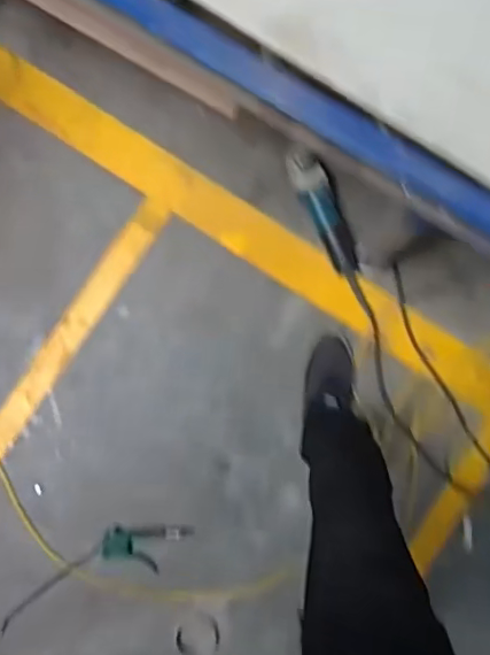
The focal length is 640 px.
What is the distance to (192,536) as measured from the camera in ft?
4.366

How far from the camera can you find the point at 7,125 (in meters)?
1.391

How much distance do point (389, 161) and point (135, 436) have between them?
0.801m

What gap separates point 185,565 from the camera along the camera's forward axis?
132.9cm

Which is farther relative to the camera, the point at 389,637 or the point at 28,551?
the point at 28,551

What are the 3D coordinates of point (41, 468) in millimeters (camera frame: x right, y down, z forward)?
(-422, 292, 1350)

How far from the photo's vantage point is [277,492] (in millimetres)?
1329

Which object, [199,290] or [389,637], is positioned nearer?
[389,637]

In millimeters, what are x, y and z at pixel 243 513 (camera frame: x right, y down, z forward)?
(-2, 381, 1333)

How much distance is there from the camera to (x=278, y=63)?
79.9 centimetres

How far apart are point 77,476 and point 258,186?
717mm

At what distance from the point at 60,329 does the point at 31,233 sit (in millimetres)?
216

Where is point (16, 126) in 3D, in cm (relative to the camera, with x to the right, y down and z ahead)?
(-49.6, -43.5, 139.0)

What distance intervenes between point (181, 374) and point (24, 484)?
0.398m

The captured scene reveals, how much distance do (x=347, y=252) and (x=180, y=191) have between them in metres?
0.385

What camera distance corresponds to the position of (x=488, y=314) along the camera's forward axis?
4.378 feet

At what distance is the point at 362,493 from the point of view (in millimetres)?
789

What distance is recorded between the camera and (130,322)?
4.452 ft

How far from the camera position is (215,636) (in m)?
1.313

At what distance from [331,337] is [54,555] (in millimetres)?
725
